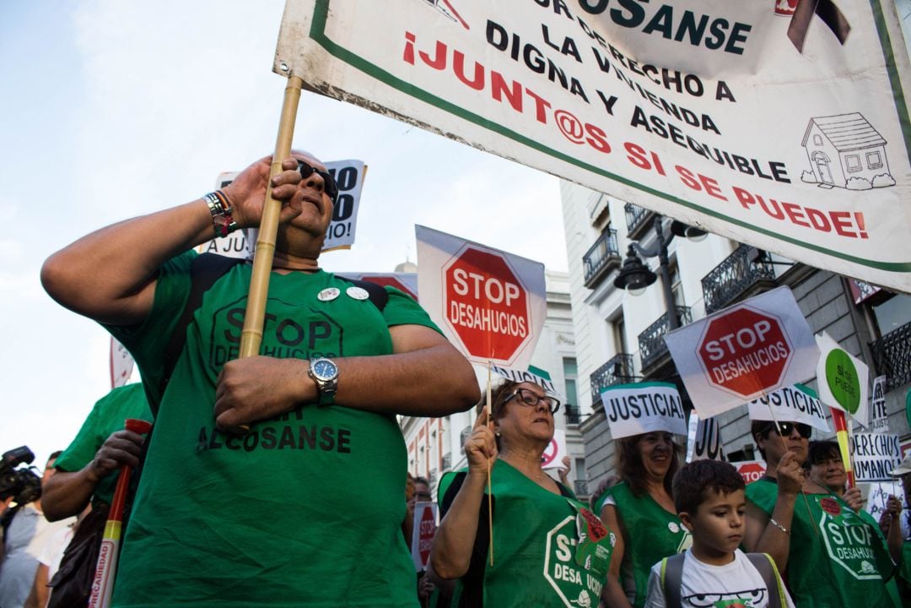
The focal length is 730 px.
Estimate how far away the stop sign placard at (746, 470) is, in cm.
786.3
